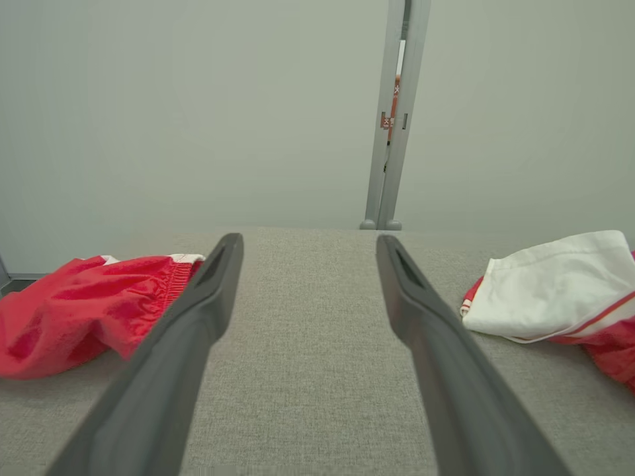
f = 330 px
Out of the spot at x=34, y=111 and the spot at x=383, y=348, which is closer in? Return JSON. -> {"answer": "spot at x=383, y=348"}
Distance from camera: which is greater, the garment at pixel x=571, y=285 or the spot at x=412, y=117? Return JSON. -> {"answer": "spot at x=412, y=117"}
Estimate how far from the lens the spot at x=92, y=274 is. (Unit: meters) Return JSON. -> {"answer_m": 0.247}
